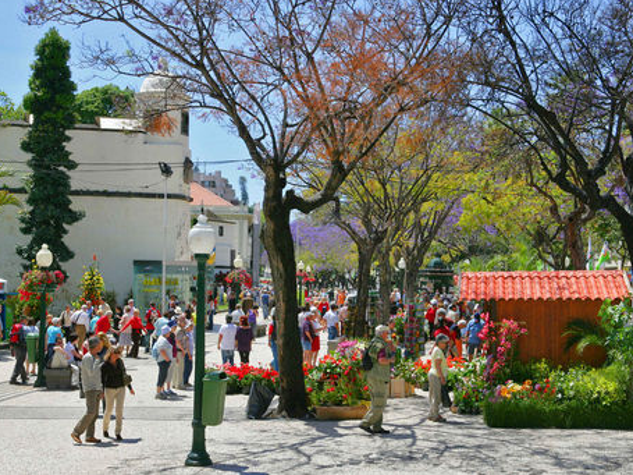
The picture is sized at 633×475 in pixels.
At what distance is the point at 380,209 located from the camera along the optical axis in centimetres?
2592

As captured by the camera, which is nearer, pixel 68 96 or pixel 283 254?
pixel 283 254

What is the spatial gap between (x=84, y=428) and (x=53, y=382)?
6.67m

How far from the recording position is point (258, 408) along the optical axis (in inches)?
551

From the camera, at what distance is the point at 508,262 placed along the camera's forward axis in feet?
180

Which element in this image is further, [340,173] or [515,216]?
[515,216]

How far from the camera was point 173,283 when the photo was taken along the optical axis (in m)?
39.8

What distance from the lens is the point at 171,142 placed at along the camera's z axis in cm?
4295

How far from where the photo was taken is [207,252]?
11153 millimetres

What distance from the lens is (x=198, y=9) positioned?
1362cm

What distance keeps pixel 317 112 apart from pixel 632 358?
640cm

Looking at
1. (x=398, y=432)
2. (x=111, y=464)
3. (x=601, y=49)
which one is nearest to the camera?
(x=111, y=464)

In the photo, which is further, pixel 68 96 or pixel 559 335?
pixel 68 96

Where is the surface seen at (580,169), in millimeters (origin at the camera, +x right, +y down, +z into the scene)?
(4479, -1156, 14071)

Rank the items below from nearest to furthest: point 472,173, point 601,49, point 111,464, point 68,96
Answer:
1. point 111,464
2. point 601,49
3. point 472,173
4. point 68,96

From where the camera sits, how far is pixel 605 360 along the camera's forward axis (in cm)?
1554

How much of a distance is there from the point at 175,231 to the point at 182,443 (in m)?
32.7

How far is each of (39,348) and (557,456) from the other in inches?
467

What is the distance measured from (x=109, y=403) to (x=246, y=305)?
1843 centimetres

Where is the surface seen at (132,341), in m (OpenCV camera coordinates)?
(-5.64, 3.20, 25.29)

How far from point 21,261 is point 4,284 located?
11739 millimetres

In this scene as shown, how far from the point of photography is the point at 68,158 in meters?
39.0

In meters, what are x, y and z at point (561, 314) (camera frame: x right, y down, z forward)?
(4.68, 1.46, 15.88)
